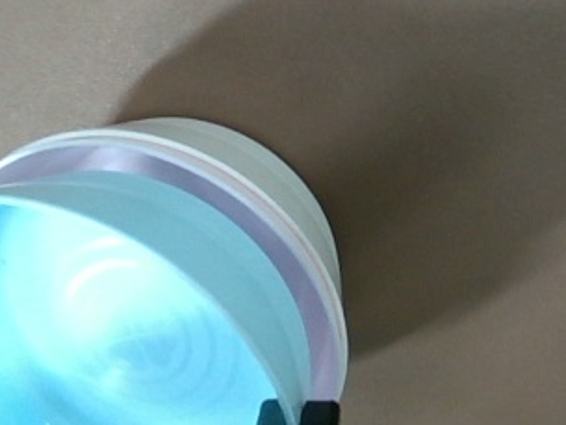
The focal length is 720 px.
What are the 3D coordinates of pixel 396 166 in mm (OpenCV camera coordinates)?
(35, -14, 218)

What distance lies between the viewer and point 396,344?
0.245 metres

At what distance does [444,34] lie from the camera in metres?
0.199

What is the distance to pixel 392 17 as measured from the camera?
0.660 feet

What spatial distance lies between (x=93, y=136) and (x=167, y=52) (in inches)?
1.72

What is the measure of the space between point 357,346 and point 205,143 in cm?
9.0

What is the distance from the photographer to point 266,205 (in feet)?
0.600

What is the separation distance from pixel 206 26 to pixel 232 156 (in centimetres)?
4.2

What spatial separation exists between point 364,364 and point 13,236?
0.403 feet

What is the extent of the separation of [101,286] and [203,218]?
0.050m

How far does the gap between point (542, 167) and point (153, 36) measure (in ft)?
0.409

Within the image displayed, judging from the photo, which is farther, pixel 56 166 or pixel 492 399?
pixel 492 399

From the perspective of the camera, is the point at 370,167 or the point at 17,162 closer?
the point at 17,162

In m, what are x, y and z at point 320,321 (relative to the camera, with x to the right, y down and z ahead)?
(0.010, 0.027, 0.182)

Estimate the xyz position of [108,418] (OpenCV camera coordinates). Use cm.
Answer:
(-4.9, 5.8, 21.2)

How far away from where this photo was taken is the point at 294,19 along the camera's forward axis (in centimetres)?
20.9

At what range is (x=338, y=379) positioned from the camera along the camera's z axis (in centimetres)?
18.6

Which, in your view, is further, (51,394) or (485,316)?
(485,316)

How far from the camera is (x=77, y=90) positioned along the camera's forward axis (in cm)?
23.7

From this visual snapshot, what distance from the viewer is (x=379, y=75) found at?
0.209 meters

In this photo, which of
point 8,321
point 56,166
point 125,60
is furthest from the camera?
point 125,60

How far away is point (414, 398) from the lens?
0.253m

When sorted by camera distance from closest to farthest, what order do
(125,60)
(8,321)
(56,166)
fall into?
(56,166)
(8,321)
(125,60)
